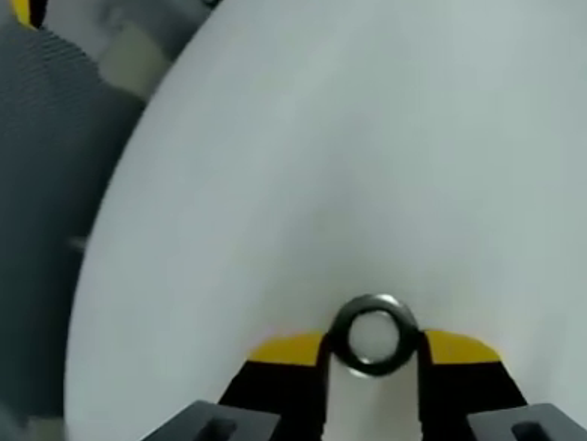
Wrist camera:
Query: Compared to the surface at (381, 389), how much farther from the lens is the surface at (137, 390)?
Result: Approximately 1.0 in.
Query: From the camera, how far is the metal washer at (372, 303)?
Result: Approximately 4.9 in.
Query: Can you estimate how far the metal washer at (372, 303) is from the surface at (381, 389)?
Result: Approximately 1.5 in.
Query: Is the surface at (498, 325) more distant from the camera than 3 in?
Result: Yes.
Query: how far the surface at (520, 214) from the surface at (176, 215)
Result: Approximately 6.6 in.
